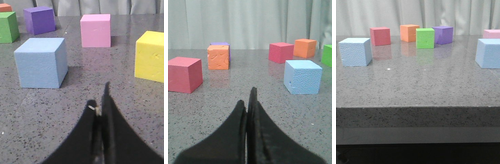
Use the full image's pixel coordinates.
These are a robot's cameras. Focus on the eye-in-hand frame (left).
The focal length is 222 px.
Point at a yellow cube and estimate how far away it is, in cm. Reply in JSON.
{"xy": [160, 57], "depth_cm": 31.9}
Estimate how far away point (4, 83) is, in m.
0.35
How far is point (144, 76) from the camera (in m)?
0.34
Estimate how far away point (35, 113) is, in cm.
27.6
